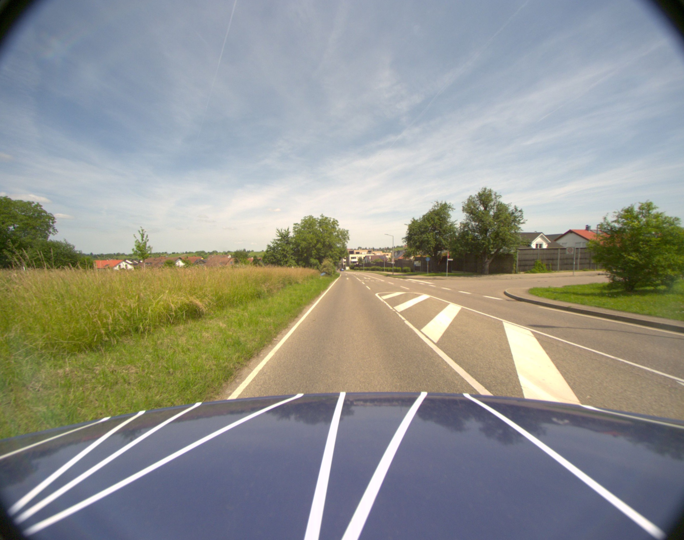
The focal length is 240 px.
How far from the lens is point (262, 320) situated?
22.5ft

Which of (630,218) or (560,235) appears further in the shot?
(560,235)

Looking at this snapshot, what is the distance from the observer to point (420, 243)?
129 ft

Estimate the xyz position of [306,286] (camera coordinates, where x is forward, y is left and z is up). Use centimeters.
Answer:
(1826, 281, -104)

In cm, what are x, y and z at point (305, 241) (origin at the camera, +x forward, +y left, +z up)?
(4540, 719, 598)

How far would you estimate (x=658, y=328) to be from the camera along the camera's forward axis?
603 centimetres

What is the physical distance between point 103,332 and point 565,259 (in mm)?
43833

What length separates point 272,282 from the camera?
12285 millimetres

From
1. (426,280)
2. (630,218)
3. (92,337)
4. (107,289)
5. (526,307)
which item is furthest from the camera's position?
(426,280)

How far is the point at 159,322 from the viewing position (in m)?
4.66

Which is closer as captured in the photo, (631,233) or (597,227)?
(631,233)

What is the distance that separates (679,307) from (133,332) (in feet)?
56.1

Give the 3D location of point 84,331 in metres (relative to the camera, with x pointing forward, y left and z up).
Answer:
(3.38, 3.64, -0.82)

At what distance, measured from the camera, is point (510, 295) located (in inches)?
532

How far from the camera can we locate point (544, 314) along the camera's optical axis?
28.2 feet

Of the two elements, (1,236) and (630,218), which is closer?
(630,218)

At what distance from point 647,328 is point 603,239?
9.16 m

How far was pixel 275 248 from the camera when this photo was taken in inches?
1830

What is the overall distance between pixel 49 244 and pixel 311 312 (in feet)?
203

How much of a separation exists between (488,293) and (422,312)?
9.72 metres

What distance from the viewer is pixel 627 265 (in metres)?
11.5

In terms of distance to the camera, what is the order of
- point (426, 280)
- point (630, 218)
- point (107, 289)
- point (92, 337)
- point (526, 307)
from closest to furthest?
point (92, 337) → point (107, 289) → point (526, 307) → point (630, 218) → point (426, 280)

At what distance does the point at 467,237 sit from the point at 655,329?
1048 inches
